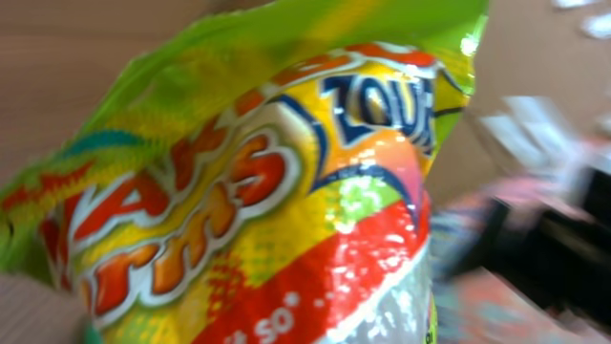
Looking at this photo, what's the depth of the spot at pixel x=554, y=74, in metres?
It's about 1.430 m away.

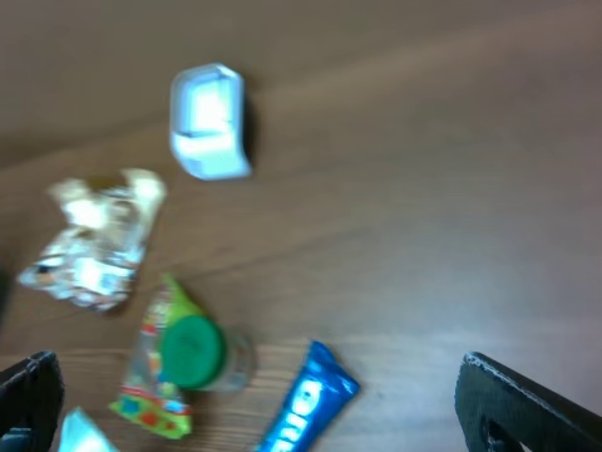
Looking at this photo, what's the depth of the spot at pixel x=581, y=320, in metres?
It's about 0.359 m away.

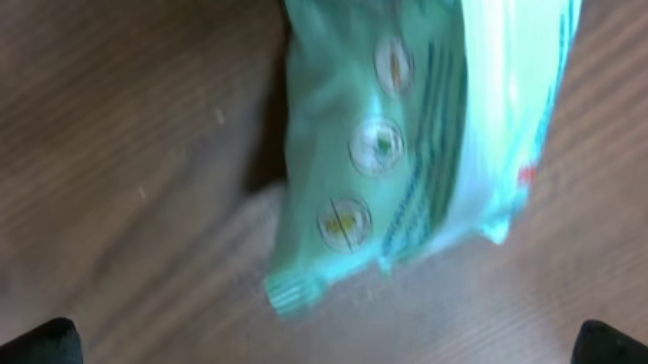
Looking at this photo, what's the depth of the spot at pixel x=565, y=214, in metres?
It's about 0.164 m away.

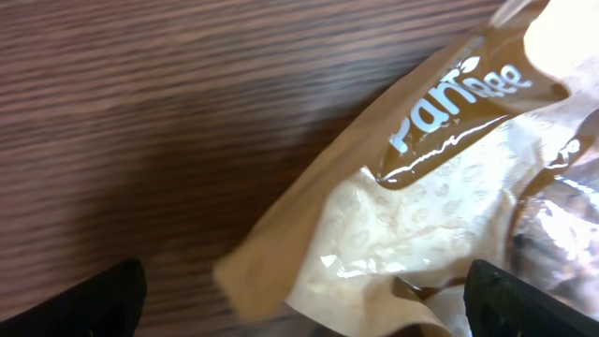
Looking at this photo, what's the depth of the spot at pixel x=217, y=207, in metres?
It's about 0.114 m away.

